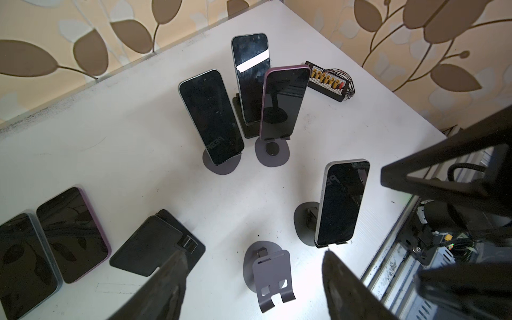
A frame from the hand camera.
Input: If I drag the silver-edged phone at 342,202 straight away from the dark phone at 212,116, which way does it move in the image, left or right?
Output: right
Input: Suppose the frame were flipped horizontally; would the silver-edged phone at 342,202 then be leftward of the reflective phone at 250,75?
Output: yes
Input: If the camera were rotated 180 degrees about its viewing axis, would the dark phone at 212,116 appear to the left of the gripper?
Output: no
